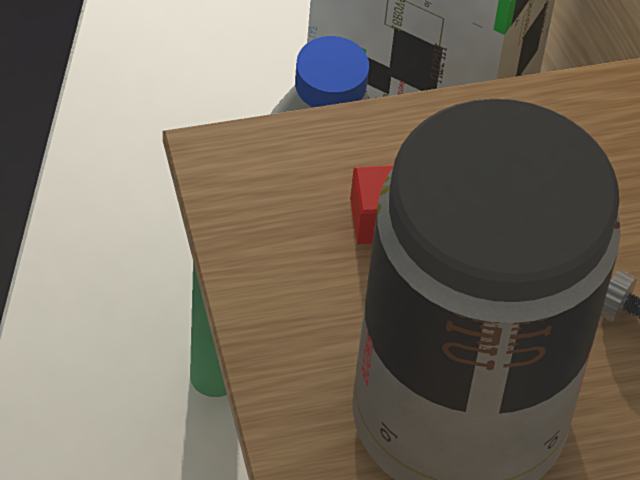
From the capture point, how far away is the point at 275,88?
1182 millimetres

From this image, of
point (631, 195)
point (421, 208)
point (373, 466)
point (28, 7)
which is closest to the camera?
point (421, 208)

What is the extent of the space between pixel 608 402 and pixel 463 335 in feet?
0.454

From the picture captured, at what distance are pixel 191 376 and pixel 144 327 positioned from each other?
37 millimetres

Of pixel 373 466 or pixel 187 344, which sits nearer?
pixel 373 466

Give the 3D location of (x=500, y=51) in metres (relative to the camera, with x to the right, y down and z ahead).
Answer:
(0.078, -0.081, 1.045)

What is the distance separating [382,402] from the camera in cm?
84.0

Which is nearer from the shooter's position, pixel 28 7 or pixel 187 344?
pixel 187 344

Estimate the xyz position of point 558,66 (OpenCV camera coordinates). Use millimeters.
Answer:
(111, -81, 1130)

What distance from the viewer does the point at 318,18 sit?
1093 mm

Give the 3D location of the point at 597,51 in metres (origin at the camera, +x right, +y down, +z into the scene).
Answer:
(0.124, -0.084, 1.082)

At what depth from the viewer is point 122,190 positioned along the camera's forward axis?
3.743 ft

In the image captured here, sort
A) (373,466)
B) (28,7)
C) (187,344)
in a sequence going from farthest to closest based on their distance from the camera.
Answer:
(28,7) > (187,344) > (373,466)

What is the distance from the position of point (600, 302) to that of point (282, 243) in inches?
6.86

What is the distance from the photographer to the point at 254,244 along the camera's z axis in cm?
93.2

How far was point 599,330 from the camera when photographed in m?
0.918

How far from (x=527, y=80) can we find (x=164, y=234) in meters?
0.219

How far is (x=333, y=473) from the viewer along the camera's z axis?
875 millimetres

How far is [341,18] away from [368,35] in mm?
14

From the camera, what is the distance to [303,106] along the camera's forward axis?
1.007 meters

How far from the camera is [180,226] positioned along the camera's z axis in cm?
113.1

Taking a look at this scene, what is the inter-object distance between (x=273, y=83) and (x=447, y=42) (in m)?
0.148
